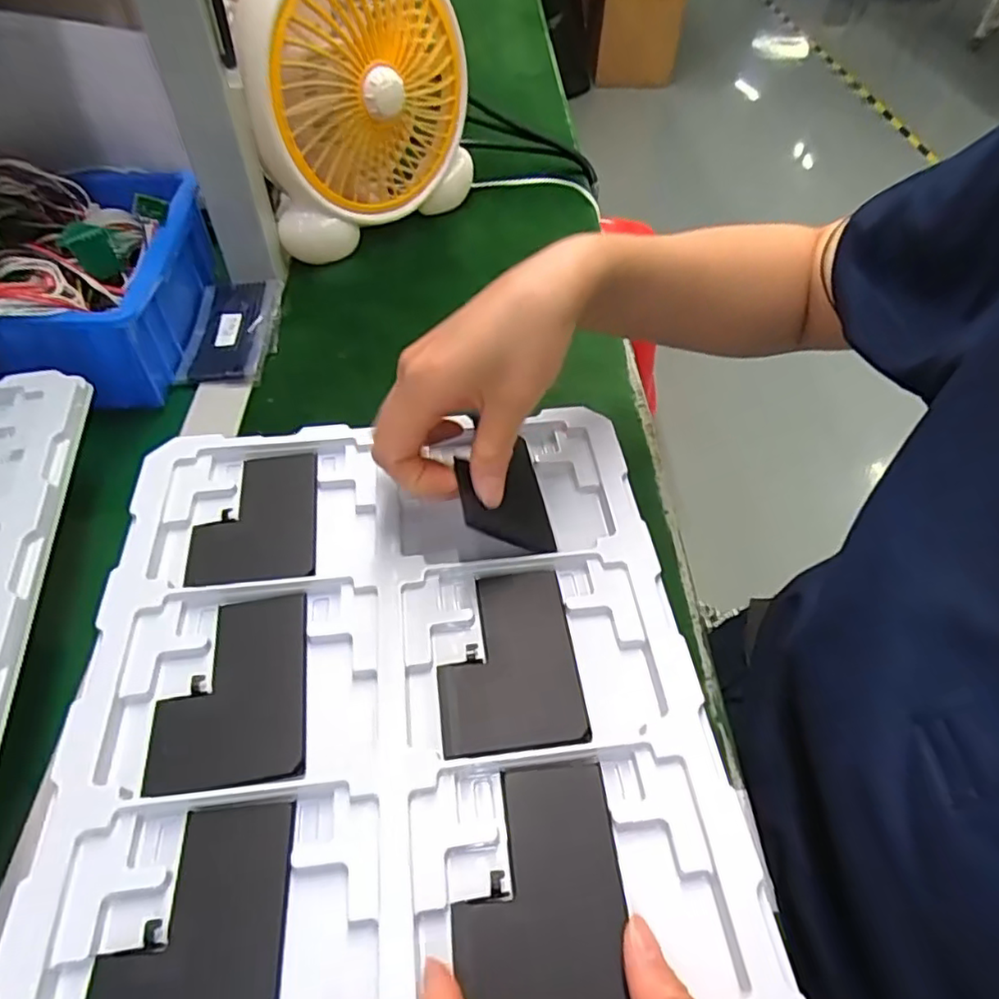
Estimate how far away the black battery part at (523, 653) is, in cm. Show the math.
Opposite edges: (514, 574), (514, 752)
True span ≈ 8.6 cm
Span in the image = 752 − 574 = 178 px
Focal length ≈ 640 px
Distance from the camera = focal length × true span / span in the image = 640 × 8.6 / 178 = 30.9 cm
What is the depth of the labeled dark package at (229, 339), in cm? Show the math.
Opposite edges: (175, 384), (280, 283)
True span ≈ 11.7 cm
Span in the image = √((280 − 175)² + (384 − 283)²) = 146 px
Distance from the camera = focal length × true span / span in the image = 640 × 11.7 / 146 = 51.3 cm
